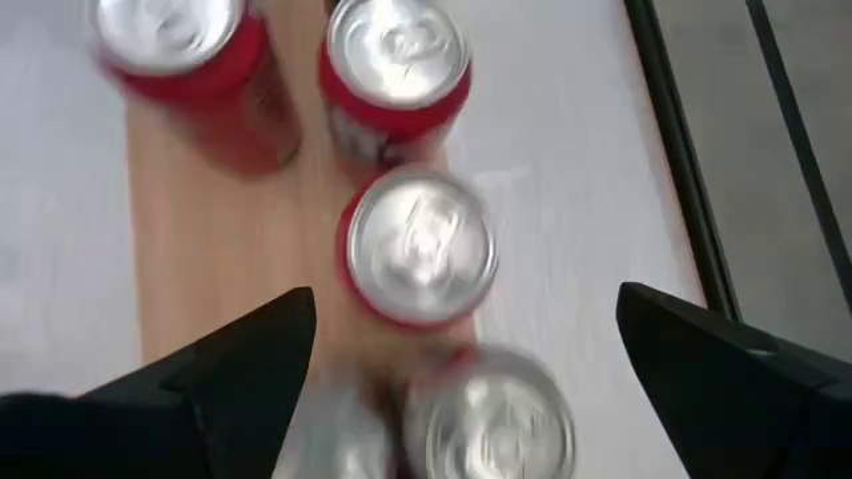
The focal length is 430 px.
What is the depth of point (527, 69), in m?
0.471
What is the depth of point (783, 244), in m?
1.431
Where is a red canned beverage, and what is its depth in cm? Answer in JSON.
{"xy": [394, 52], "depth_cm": 15.8}
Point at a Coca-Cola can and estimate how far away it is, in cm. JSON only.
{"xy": [486, 417], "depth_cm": 14.5}
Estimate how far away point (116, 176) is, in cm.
39.9
